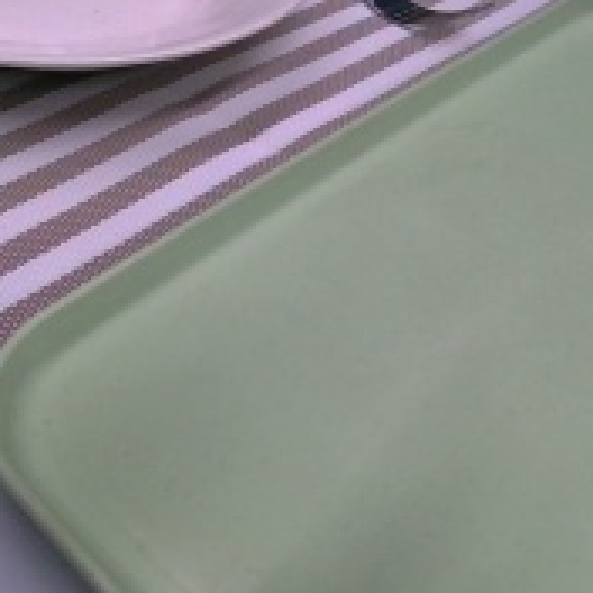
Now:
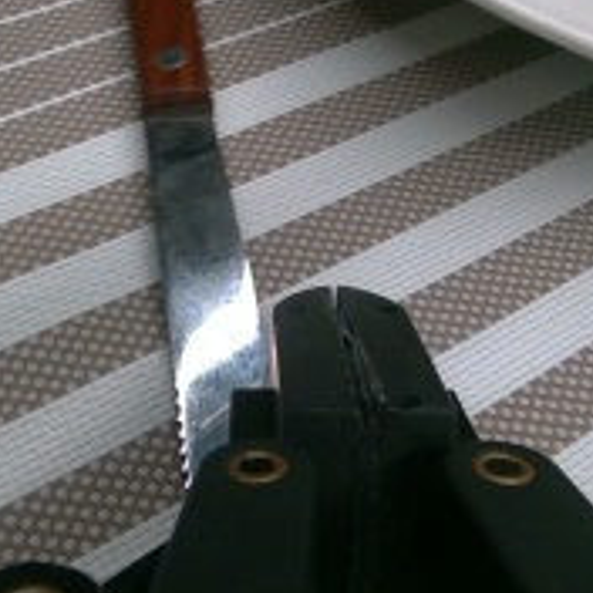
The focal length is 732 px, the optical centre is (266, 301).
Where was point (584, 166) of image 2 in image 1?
[13, 118]
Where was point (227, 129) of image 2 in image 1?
out of view
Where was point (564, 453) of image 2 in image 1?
out of view
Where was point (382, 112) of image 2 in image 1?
out of view
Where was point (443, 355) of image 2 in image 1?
out of view
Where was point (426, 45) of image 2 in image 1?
out of view
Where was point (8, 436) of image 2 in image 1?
out of view
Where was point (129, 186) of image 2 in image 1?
out of view
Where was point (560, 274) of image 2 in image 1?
out of view
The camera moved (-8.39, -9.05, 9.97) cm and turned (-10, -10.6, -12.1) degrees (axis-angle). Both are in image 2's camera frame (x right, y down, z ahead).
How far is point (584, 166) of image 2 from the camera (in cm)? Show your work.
Match in image 1: (13, 118)
Lens distortion: small
Corrected for the turn = (13, 118) rotated by (10, 10.6, 12.1) degrees = (203, -51)
Shift in x = 203 − 584 = -381 px
Pixels from centre = 203 − 266 = -63 px
Depth = (focal length × move right − pixels from centre × move ahead) / shift = (732 × (-8.39) − (-63) × 9.97) / (-381) = (-6141.48 − (-628.11)) / (-381) = -5513.37 / (-381) = 14.5 cm
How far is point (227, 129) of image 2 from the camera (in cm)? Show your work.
Match in image 1: out of view, so can't triangulate
Depth ≈ 13.8 cm
